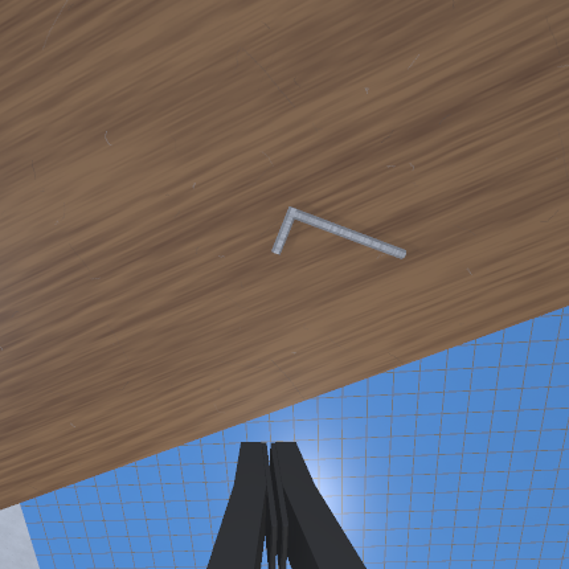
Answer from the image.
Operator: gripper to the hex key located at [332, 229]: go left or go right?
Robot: Right
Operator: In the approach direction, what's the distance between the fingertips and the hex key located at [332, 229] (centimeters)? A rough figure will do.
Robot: About 12 cm
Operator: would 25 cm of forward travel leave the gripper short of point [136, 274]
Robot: No
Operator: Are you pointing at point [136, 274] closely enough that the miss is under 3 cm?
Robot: No
